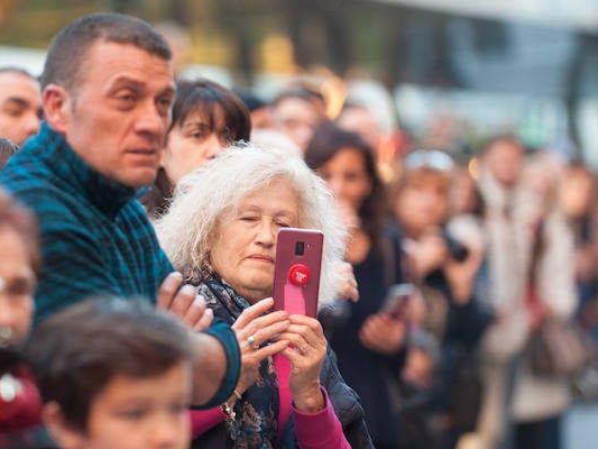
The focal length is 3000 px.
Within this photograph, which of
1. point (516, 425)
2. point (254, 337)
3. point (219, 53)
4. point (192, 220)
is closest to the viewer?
point (254, 337)

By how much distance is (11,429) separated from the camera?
3.59 metres

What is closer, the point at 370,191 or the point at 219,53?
the point at 370,191

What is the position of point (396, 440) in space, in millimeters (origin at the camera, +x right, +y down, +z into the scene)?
(348, 771, 10728)

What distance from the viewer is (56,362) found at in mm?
3828

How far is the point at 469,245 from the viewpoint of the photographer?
15228mm

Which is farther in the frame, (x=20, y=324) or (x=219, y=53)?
(x=219, y=53)

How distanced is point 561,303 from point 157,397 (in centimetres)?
1387

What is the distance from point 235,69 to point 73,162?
22.0 metres

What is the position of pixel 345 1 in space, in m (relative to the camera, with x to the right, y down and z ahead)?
(0.45, -2.19, 29.52)

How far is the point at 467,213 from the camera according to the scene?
16.8 metres

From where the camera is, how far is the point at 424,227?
14.6 m

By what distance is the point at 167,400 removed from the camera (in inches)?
153

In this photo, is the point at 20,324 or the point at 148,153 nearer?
the point at 20,324

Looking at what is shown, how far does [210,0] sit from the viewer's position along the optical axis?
26.3 metres

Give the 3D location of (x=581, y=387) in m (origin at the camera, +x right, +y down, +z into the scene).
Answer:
(1.74, 1.00, 18.52)

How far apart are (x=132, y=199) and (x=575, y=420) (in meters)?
20.7

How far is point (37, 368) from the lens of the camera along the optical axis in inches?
151

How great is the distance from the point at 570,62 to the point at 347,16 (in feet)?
26.5

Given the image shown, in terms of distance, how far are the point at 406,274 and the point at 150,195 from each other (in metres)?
3.73

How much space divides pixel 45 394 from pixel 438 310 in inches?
413

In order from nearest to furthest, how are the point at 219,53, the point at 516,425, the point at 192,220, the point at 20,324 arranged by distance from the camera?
the point at 20,324 → the point at 192,220 → the point at 516,425 → the point at 219,53

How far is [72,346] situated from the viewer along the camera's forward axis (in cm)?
385
